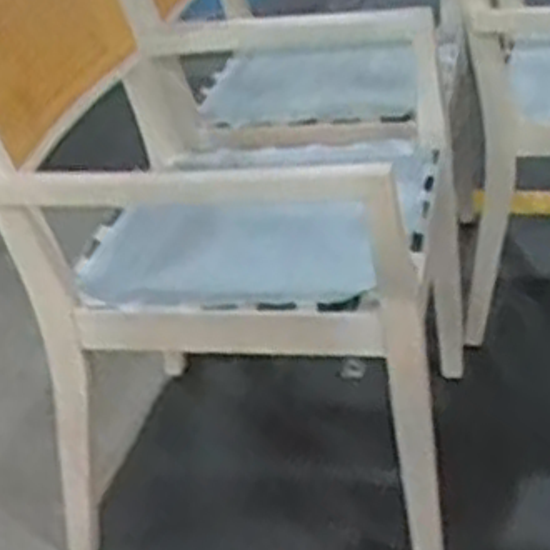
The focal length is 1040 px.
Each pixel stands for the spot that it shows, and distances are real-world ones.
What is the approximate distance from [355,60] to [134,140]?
503 millimetres

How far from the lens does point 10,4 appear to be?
1276mm

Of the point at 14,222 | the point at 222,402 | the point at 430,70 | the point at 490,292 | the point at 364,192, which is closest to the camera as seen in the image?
the point at 364,192

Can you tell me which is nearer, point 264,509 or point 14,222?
point 14,222

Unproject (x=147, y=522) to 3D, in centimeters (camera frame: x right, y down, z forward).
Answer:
(-18.5, 36.0, 152.6)

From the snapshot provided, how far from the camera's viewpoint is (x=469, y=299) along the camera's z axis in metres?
1.881

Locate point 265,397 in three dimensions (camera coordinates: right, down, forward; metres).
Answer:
(-0.015, 0.200, 1.699)

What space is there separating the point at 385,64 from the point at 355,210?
0.853 metres

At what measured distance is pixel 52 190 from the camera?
1.184 m

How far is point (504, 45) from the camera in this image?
1723 millimetres

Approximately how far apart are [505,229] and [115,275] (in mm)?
963

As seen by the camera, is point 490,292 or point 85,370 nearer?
point 85,370

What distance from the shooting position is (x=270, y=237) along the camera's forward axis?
120.2cm

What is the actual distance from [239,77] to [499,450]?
35.46 inches

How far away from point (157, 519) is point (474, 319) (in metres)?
0.676

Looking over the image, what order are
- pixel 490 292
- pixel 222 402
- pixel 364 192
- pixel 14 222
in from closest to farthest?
pixel 364 192
pixel 14 222
pixel 222 402
pixel 490 292

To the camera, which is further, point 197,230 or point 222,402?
point 222,402

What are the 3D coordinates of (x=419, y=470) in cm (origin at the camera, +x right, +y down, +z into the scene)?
(18.2, 24.7, 130.8)

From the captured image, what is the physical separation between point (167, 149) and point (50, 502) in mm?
583

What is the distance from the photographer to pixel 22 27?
129.5 cm

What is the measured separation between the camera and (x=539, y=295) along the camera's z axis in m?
1.920

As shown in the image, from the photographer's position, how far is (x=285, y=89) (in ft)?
6.823

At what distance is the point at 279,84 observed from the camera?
6.822 ft
